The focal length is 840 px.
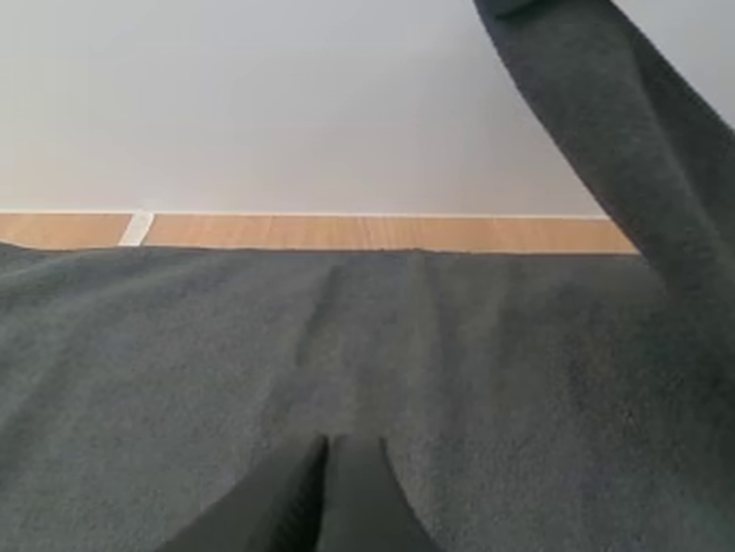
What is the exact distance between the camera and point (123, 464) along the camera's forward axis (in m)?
0.320

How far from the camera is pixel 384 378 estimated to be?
13.91 inches

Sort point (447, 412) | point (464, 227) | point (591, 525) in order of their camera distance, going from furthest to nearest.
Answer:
point (464, 227) → point (447, 412) → point (591, 525)

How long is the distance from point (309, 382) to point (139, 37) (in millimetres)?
213

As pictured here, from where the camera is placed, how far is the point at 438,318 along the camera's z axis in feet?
1.287

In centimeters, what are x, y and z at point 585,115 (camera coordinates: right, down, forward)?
(7.0, -5.2, 26.5)

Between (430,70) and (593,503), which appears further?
(430,70)

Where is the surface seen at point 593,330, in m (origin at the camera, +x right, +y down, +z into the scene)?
(0.107, 0.026, 0.392)

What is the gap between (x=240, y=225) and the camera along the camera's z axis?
0.487 m

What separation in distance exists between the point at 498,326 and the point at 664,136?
0.463 feet

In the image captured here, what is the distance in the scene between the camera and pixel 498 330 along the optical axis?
1.251 ft

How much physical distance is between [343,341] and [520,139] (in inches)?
6.62

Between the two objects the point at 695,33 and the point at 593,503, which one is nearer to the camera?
the point at 593,503

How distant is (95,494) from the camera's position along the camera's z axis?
0.307m

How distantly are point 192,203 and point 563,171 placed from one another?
0.709 feet

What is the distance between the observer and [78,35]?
44.3cm

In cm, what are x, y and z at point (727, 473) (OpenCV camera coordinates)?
(13.7, 7.5, 31.0)

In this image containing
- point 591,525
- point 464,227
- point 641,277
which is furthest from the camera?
point 464,227

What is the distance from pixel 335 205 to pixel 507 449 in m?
0.221

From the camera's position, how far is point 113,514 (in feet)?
0.982

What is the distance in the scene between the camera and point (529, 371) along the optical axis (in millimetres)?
357

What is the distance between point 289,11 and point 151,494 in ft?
0.823
